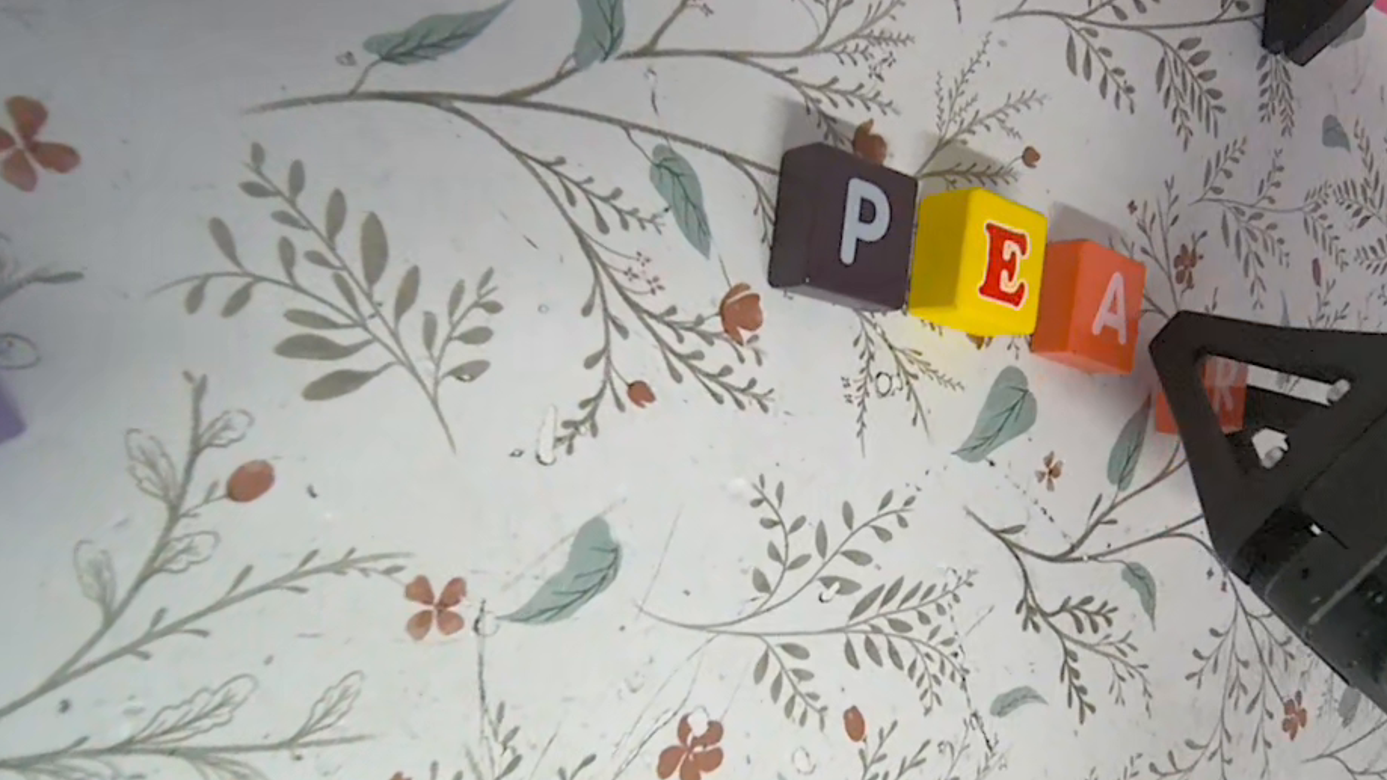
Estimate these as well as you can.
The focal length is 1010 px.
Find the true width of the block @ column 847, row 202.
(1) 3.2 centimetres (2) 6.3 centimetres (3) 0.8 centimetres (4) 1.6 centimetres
(1) 3.2 centimetres
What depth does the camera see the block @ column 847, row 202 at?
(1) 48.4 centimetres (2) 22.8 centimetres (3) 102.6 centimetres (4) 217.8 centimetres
(2) 22.8 centimetres
